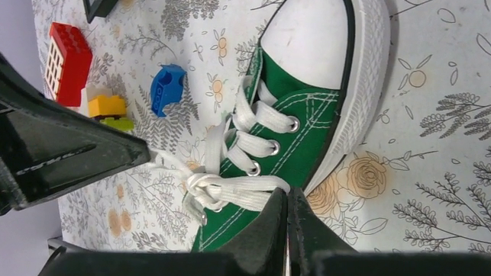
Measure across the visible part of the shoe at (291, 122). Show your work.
True size ≈ 7.3 cm
Endpoints: (239, 89), (343, 156)
Apparent size = √((343 - 239)² + (156 - 89)²) = 124 px
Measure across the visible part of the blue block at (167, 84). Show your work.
True size ≈ 5.1 cm
Endpoints: (159, 116), (173, 65)
Apparent size = √((173 - 159)² + (116 - 65)²) = 53 px
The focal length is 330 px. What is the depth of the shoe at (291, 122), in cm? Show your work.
Distance from the camera = focal length × true size / apparent size = 330 × 7.3 / 124 = 19.4 cm
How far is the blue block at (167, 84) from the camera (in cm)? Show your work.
Distance from the camera = focal length × true size / apparent size = 330 × 5.1 / 53 = 31.8 cm
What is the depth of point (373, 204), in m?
0.204
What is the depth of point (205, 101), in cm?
30.3
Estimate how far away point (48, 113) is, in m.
0.215
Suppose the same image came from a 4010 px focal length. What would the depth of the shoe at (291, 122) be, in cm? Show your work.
Distance from the camera = focal length × true size / apparent size = 4010 × 7.3 / 124 = 236.1 cm
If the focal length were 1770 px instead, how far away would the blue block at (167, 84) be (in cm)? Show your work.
Distance from the camera = focal length × true size / apparent size = 1770 × 5.1 / 53 = 170.3 cm
